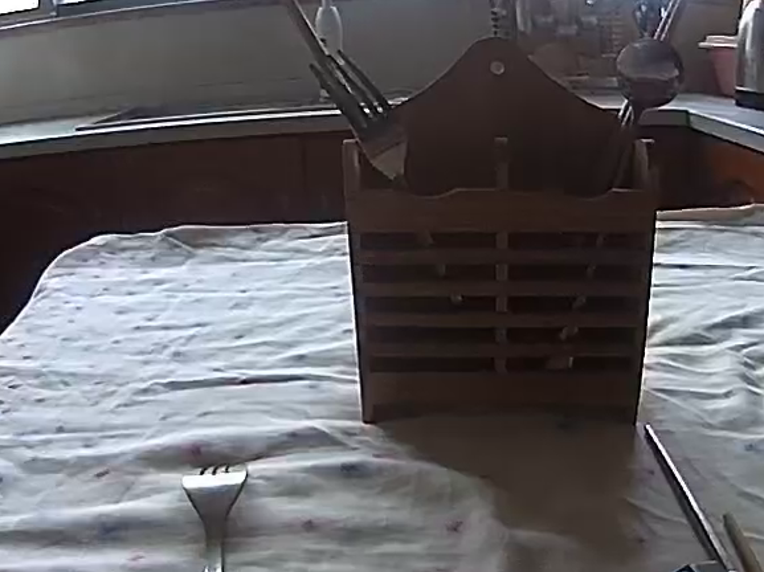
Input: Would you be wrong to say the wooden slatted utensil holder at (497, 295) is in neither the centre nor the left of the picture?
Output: no
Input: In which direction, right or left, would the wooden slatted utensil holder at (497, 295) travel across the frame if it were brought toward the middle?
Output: left
